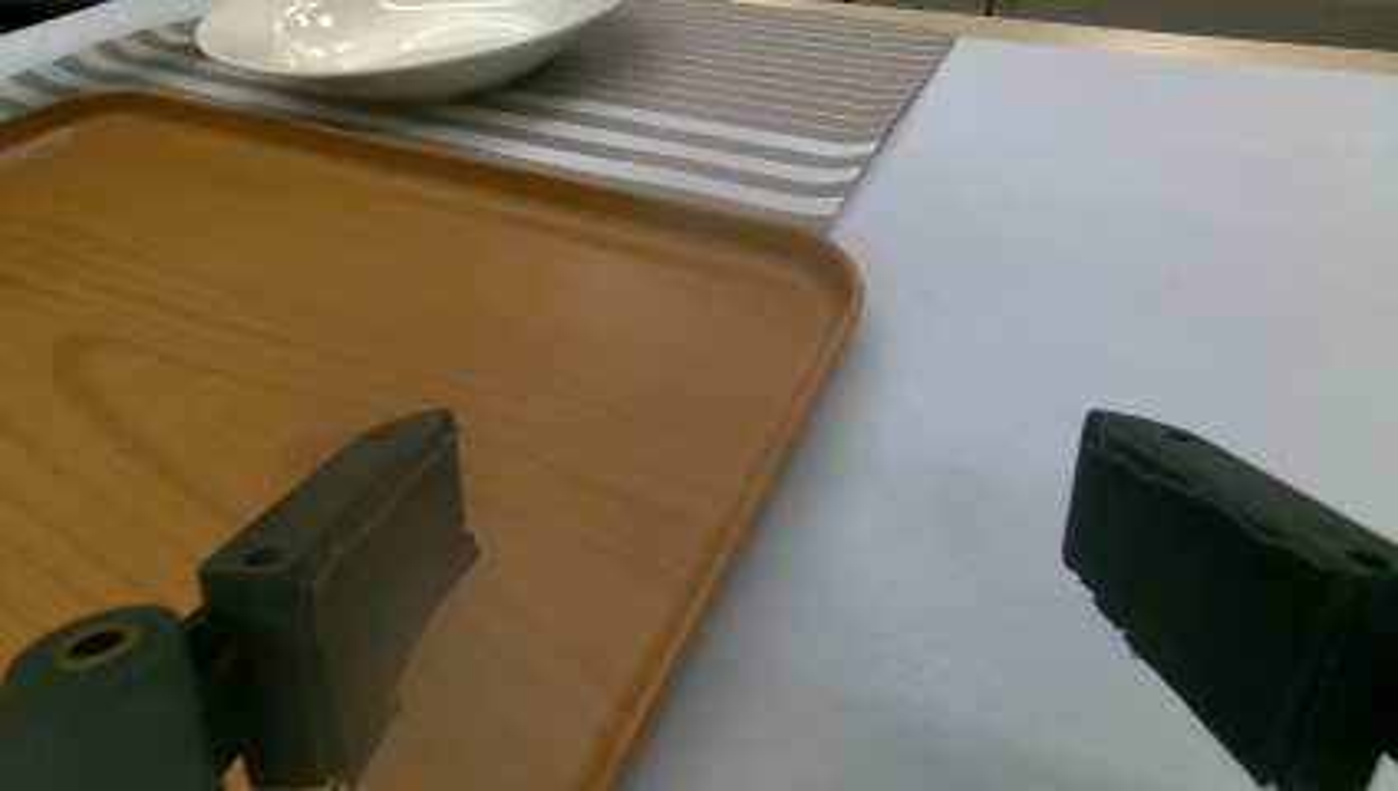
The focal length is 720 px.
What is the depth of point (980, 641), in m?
0.141
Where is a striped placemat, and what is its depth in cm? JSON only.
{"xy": [710, 100], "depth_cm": 31.4}
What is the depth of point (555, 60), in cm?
35.3
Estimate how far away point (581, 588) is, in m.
0.148
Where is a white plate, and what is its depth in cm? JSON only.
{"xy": [450, 37], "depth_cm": 37.9}
